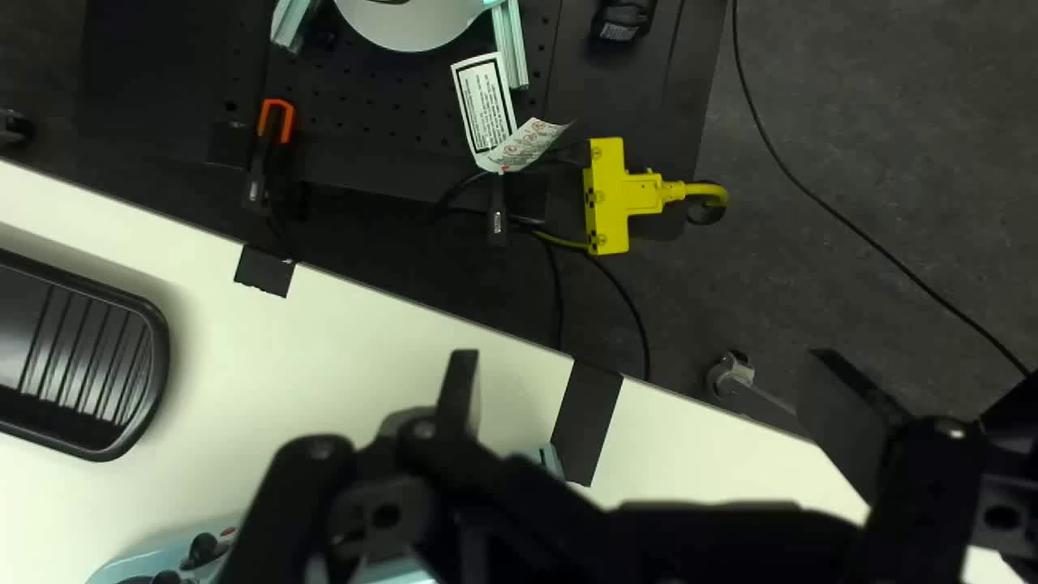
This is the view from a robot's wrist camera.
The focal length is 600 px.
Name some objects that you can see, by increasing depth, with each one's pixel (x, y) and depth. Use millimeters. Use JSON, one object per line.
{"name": "white paper tag", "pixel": [534, 138], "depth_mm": 484}
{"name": "white paper tag", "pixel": [482, 92], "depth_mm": 536}
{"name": "black plastic tray", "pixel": [84, 362], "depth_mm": 539}
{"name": "yellow power splitter", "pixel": [613, 195], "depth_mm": 557}
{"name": "orange and black clamp", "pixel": [270, 189], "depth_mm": 562}

